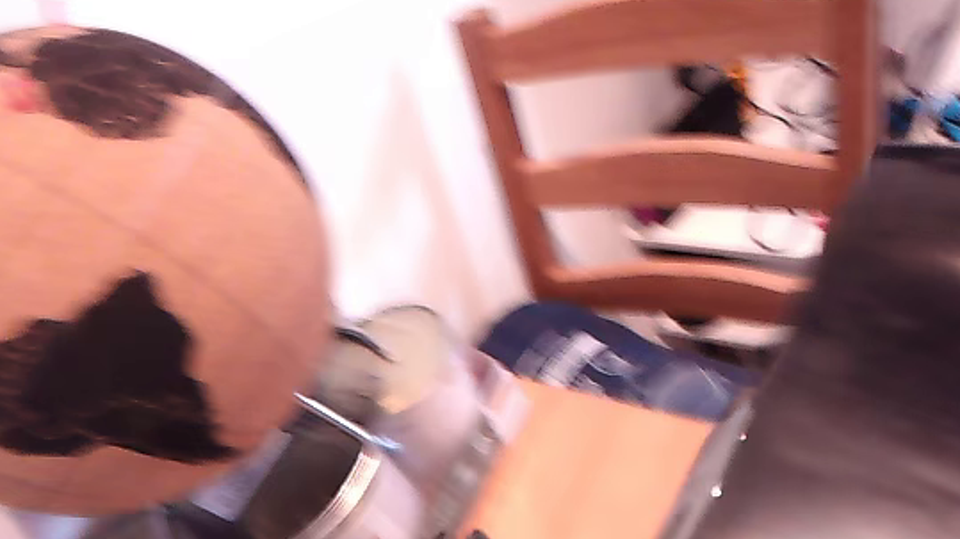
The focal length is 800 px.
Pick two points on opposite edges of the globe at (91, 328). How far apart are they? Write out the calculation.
Actual span ~ 21.5 cm
Edge pixels: (91, 29), (91, 513)
Apparent span = 513 - 29 = 484 px
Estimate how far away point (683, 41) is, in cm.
64.0
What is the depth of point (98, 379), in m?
0.330
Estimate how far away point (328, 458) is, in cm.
53.5
